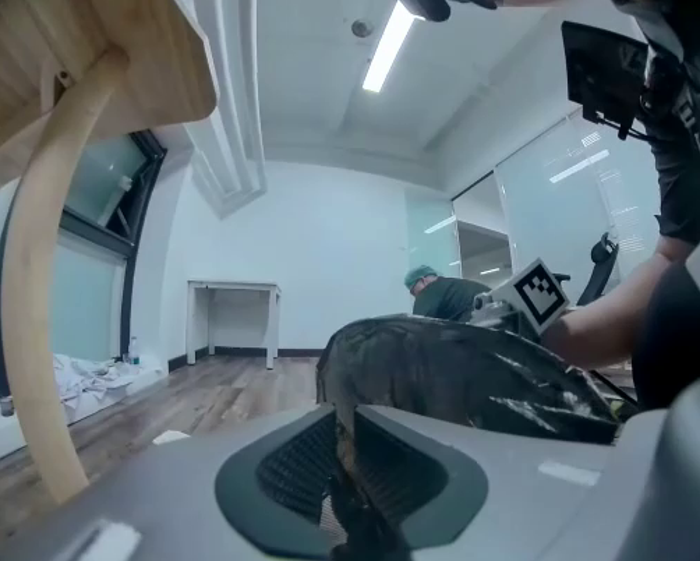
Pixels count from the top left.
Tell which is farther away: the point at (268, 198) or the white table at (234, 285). point at (268, 198)
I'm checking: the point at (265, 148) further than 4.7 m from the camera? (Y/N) N.
